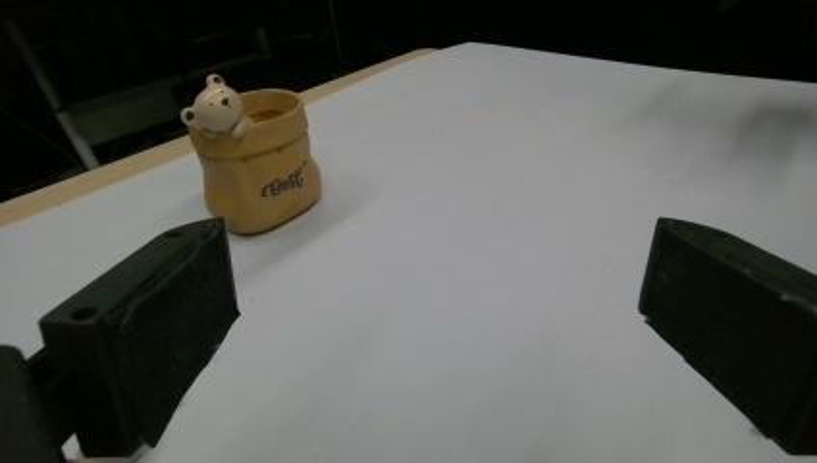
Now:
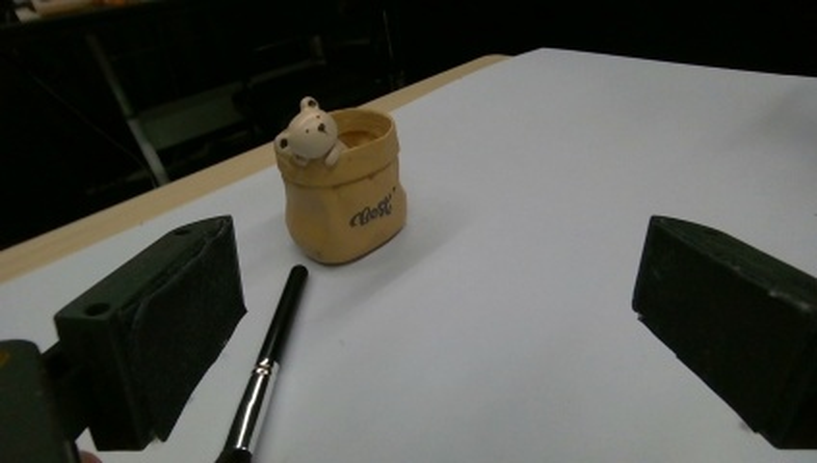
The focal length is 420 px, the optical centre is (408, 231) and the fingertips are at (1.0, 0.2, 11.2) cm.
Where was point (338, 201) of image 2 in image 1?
[247, 172]
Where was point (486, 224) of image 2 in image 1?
[394, 197]
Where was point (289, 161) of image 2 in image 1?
[200, 134]
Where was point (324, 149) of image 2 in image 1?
[230, 122]
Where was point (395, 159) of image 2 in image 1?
[305, 134]
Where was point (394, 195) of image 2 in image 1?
[305, 169]
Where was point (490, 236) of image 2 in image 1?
[396, 206]
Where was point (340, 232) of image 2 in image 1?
[251, 202]
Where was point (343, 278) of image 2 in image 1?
[256, 247]
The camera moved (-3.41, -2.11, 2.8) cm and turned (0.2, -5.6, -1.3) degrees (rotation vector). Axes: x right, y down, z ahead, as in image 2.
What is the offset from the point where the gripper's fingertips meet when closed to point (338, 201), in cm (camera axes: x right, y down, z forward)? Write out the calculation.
In image 1: (247, 172)
Lens distortion: small
With the camera's turn undone = (247, 172) rotated by (-0.2, 5.6, 1.3) degrees = (294, 172)
Shift in x = 294 - 338 = -44 px
Pixels from centre = 294 - 408 = -114 px
Depth = (focal length × move right - pixels from centre × move ahead) / shift = (420 × (-3.41) - (-114) × 2.8) / (-44) = (-1432.2 - (-319.2)) / (-44) = -1113 / (-44) = 25.3 cm
Right of the camera = (x - centre x) × depth / focal length = (338 - 408) × 25.3 / 420 = -4.2 cm
Down from the camera = (y - centre y) × depth / focal length = (201 - 231) × 25.3 / 420 = -1.8 cm
Offset = (right, down, depth) - fingertips = (-4.2, -1.8, 25.3) - (1.0, 0.2, 11.2) = (-5.2, -2.0, 14.1) cm
Between the fingers? no
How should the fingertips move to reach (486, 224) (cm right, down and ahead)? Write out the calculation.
In image 1: (394, 197)
Lens distortion: small
With the camera's turn undone = (394, 197) rotated by (-0.2, 5.6, 1.3) degrees = (436, 199)
Shift in x = 436 - 486 = -50 px
Pixels from centre = 436 - 408 = 28 px
Depth = (focal length × move right - pixels from centre × move ahead) / shift = (420 × (-3.41) - 28 × 2.8) / (-50) = (-1432.2 - 78.4) / (-50) = -1510.6 / (-50) = 30.2 cm
Right of the camera = (x - centre x) × depth / focal length = (486 - 408) × 30.2 / 420 = 5.6 cm
Down from the camera = (y - centre y) × depth / focal length = (224 - 231) × 30.2 / 420 = -0.5 cm
Offset = (right, down, depth) - fingertips = (5.6, -0.5, 30.2) - (1.0, 0.2, 11.2) = (4.6, -0.7, 19.0) cm
Between the fingers? no
